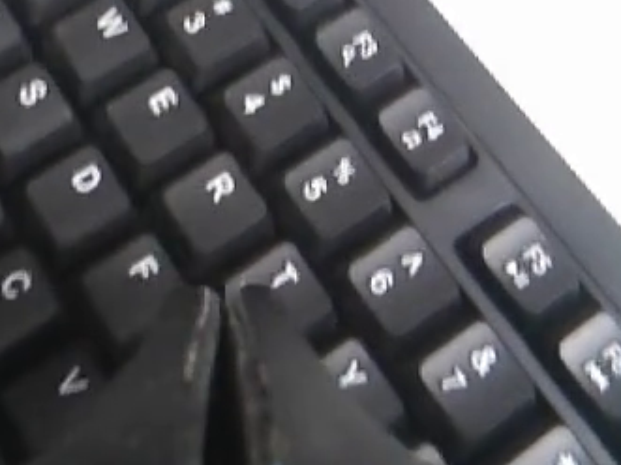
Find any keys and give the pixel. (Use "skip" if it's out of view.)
(89, 182)
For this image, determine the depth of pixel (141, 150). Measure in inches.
6.1
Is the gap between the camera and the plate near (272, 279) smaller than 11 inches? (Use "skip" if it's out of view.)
skip
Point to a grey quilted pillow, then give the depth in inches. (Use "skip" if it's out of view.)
skip
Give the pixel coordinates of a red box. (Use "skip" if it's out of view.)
skip
